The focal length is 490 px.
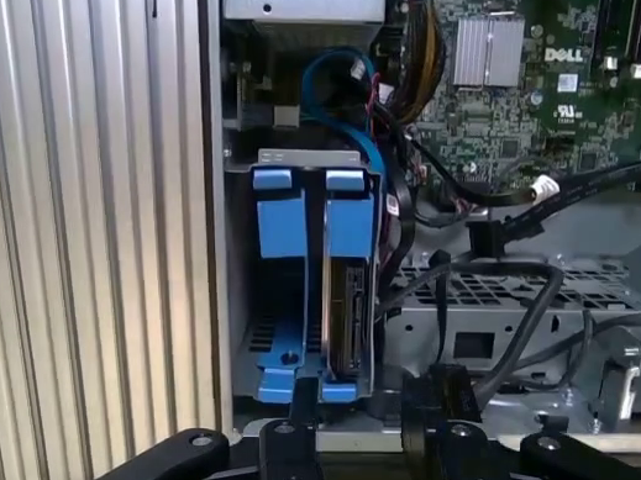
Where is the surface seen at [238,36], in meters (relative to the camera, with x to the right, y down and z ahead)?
(-0.036, -0.089, 0.214)

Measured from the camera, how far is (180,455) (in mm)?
99

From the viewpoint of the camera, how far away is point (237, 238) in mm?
248

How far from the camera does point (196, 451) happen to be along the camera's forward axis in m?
0.10

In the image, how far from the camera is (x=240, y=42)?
0.705ft

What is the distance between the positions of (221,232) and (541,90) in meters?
0.25

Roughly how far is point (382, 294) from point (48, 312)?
0.28 metres

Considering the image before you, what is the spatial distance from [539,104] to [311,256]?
8.01 inches

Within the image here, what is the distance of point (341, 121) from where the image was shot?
0.28 metres

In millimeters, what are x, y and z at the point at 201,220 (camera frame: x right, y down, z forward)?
(-91, -15, 376)

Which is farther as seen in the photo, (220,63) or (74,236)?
(74,236)

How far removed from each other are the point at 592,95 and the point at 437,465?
31.9cm

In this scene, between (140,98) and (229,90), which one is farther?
(140,98)

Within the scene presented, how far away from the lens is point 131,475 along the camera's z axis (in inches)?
3.64

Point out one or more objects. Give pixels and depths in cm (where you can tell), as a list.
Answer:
- black wire plug [483,240]
- disk [346,326]: 23.5 cm

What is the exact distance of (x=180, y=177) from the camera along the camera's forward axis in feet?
1.21

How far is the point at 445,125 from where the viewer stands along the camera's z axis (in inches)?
13.36

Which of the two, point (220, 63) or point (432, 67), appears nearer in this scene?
point (220, 63)
